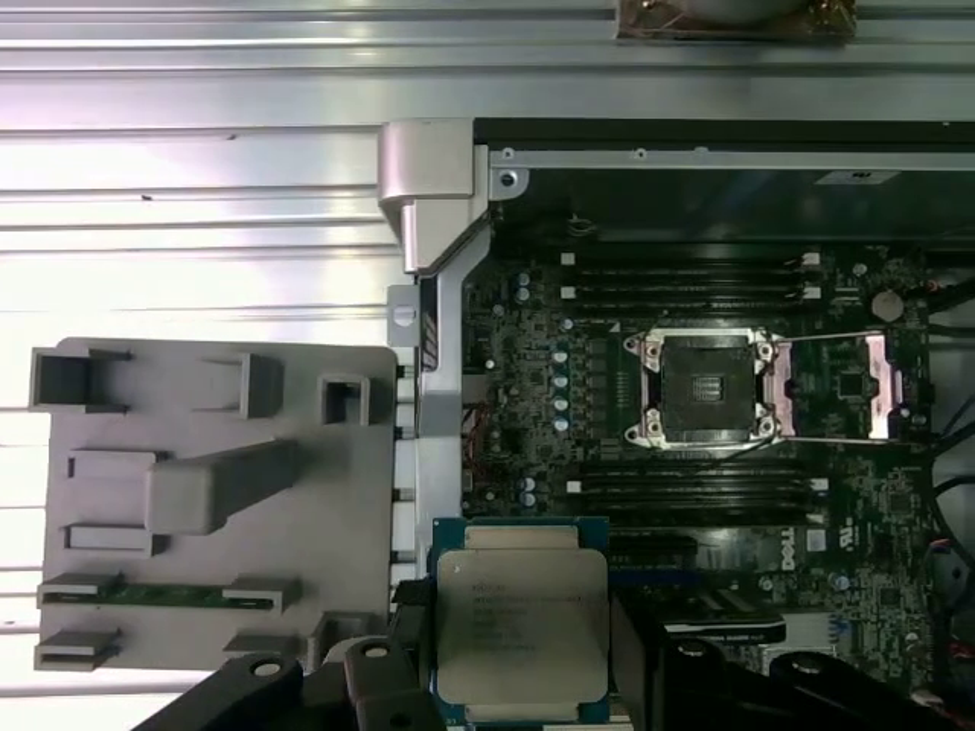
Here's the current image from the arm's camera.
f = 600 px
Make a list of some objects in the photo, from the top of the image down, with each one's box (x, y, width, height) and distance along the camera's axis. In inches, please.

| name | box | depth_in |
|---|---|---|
| open computer chassis | [381, 120, 594, 573] | 14.7 |
| green computer motherboard | [463, 230, 471, 461] | 14.7 |

